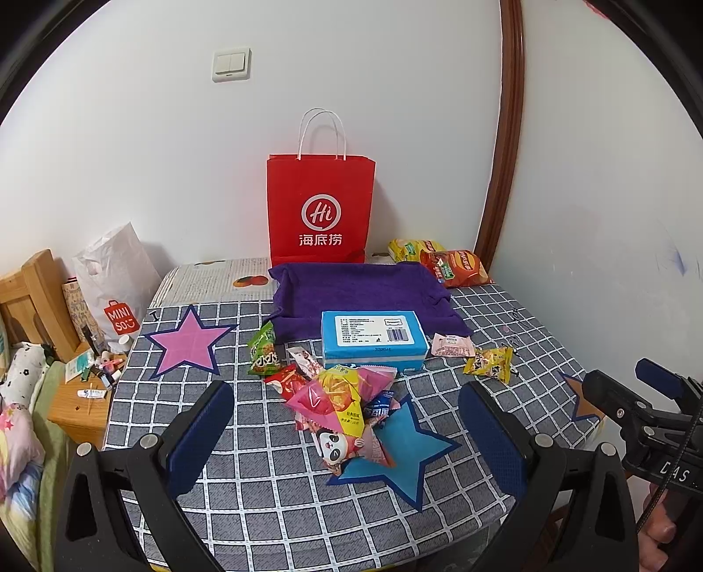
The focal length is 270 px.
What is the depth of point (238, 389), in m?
0.36
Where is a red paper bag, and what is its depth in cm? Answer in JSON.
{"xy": [318, 197], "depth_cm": 52.9}
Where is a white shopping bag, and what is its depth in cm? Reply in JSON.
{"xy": [118, 279], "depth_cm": 45.9}
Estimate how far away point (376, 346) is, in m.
0.38
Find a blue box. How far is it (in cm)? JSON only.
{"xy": [391, 338], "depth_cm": 39.3}
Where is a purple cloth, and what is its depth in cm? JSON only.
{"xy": [311, 288], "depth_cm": 58.1}
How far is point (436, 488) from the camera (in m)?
0.26
